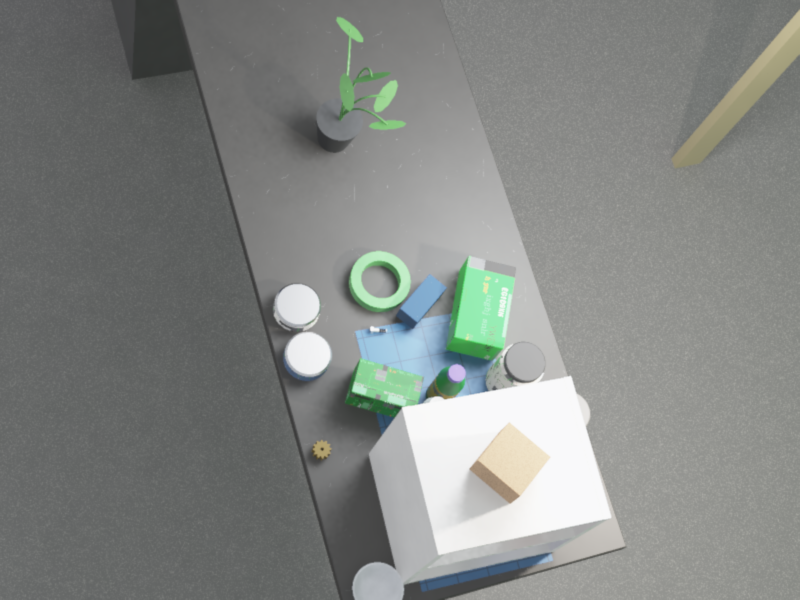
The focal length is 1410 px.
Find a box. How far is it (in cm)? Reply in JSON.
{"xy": [481, 308], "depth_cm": 258.3}
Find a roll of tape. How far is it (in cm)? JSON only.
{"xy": [391, 265], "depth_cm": 263.8}
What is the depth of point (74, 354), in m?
3.41
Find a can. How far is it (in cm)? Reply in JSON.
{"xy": [307, 356], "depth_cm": 252.7}
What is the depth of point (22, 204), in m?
3.51
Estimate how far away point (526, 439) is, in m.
2.21
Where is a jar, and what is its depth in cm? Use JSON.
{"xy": [516, 367], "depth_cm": 249.5}
